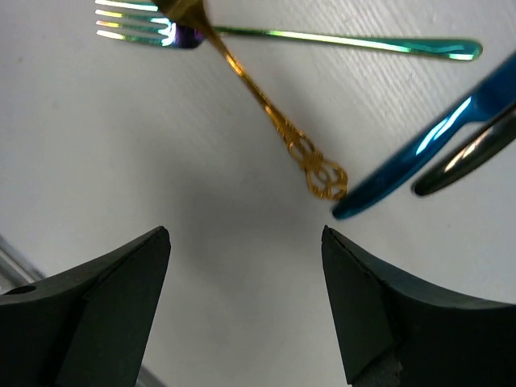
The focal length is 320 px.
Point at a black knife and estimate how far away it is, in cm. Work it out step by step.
Pixel: (468, 157)
Edge pixels: (463, 145), (479, 166)
Size in the image = sqrt((479 - 463)^2 + (166 - 145)^2) = 26 px
Real size: about 1.6 cm
Distance = focal length * real size / size in the image = 320 * 1.6 / 26 = 19.7 cm
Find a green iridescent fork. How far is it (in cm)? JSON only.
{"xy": [339, 39], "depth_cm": 17.8}
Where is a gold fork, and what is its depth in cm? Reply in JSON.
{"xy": [258, 97], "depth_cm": 19.7}
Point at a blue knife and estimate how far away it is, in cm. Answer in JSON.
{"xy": [426, 145], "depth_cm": 19.0}
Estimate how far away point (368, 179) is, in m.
0.205
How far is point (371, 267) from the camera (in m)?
0.094
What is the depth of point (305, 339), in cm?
26.2
